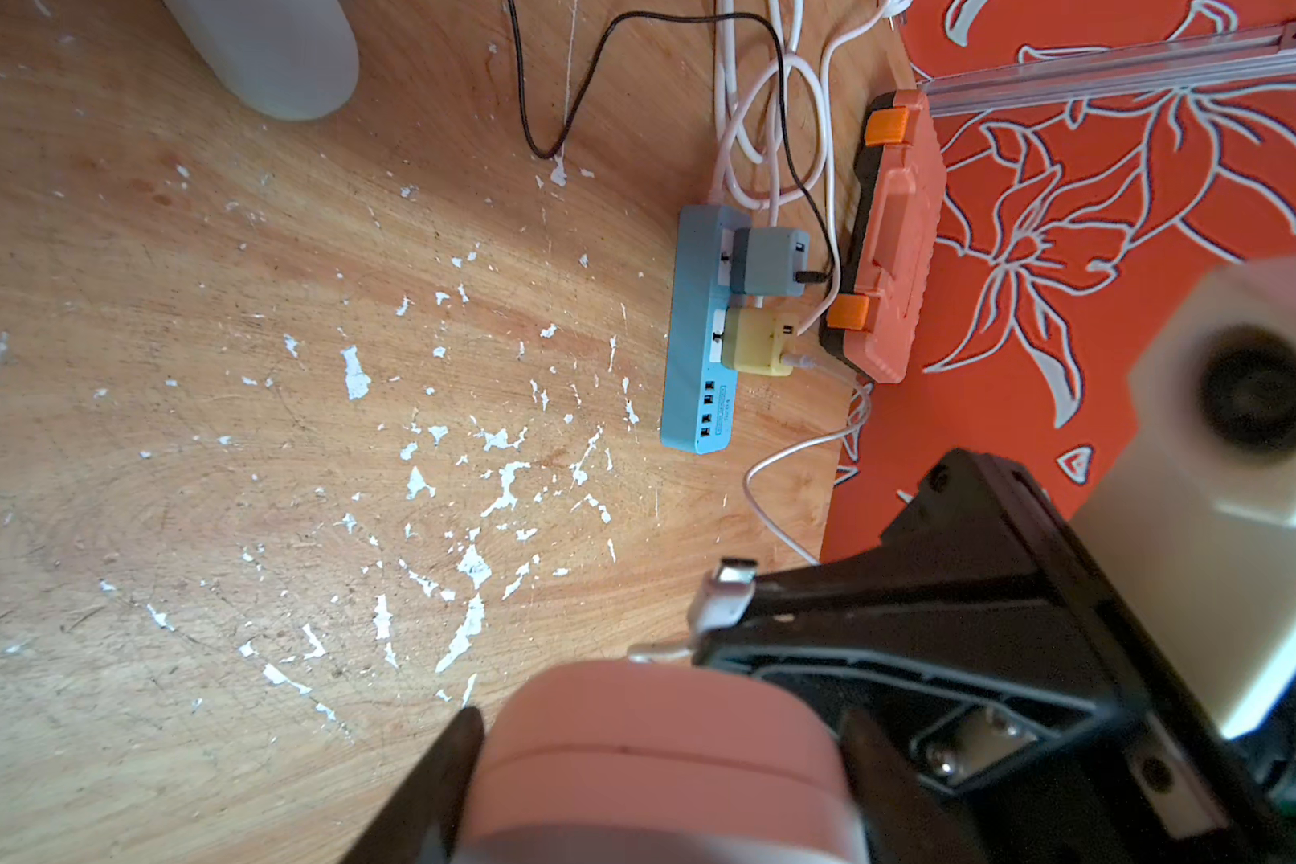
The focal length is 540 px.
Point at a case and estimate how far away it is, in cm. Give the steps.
Position in the image: (656, 789)
Endpoints: (468, 793), (851, 793)
Size in pixels = 851 - 468 = 383 px
Real size ~ 5.1 cm
Depth = focal length * real size / size in pixels = 540 * 5.1 / 383 = 7.2 cm
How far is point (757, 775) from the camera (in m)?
0.07
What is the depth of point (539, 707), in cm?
7.4
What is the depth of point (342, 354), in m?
0.21
